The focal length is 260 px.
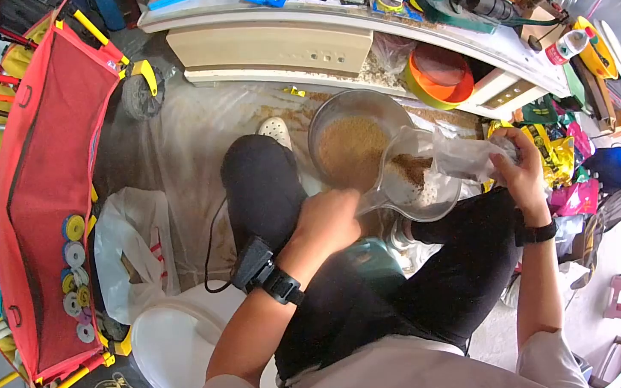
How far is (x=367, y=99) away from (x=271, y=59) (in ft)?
1.147

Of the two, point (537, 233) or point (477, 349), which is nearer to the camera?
point (537, 233)

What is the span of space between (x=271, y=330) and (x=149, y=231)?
630 millimetres

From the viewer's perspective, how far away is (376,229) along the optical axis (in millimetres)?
837

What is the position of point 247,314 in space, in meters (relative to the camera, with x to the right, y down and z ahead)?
(-0.081, 0.146, 0.293)

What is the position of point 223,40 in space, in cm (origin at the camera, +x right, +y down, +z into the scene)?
(-26.8, -44.9, 64.7)

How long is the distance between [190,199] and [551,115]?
4.985ft

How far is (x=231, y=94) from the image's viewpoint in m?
0.877

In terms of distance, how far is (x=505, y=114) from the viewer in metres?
0.808

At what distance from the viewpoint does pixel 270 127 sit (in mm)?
820

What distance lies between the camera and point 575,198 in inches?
27.61

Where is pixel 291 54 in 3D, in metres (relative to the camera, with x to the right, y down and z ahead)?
(-0.068, -0.414, 0.699)

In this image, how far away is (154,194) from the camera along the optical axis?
2.489 feet

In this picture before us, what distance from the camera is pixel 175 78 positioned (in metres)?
0.879

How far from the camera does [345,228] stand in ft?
1.173

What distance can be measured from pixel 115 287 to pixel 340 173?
837 mm

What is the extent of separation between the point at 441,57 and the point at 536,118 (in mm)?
571

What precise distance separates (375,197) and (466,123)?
0.743 metres

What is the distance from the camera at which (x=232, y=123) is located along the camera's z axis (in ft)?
2.886
